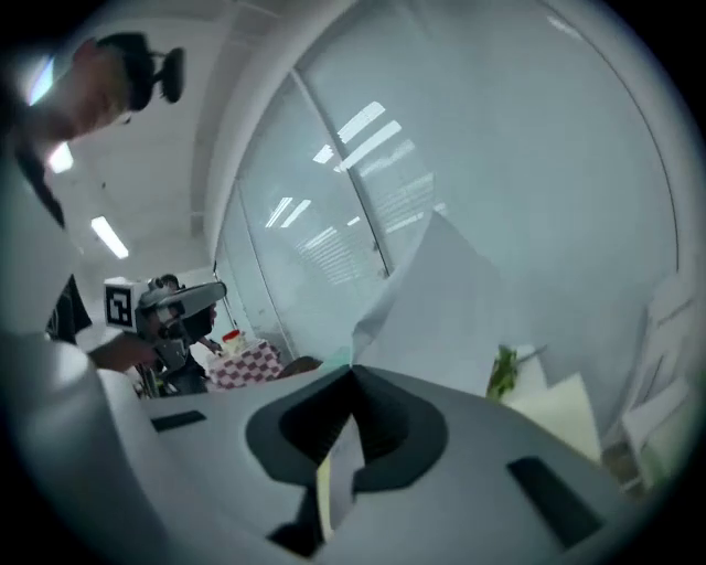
Distance from camera: which is greater, the point at <300, 191> or the point at <273, 304>?
The point at <273, 304>
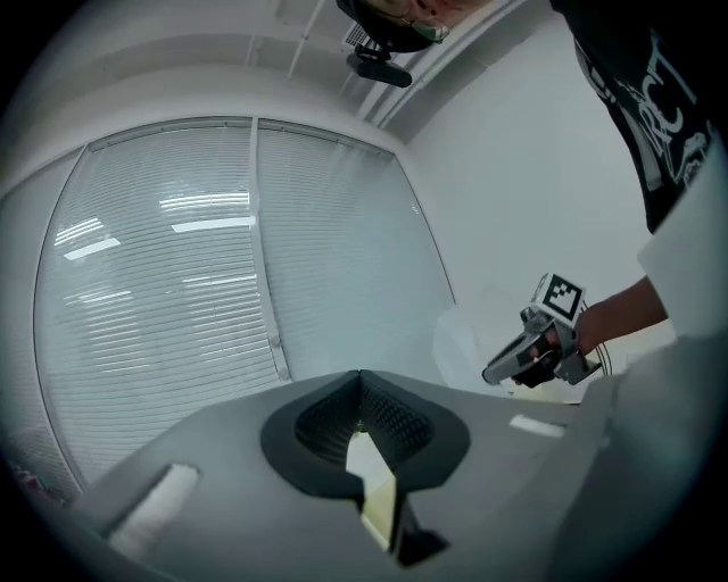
Distance from camera: which is greater, the point at <316, 191> or the point at <407, 219>?
The point at <407, 219>
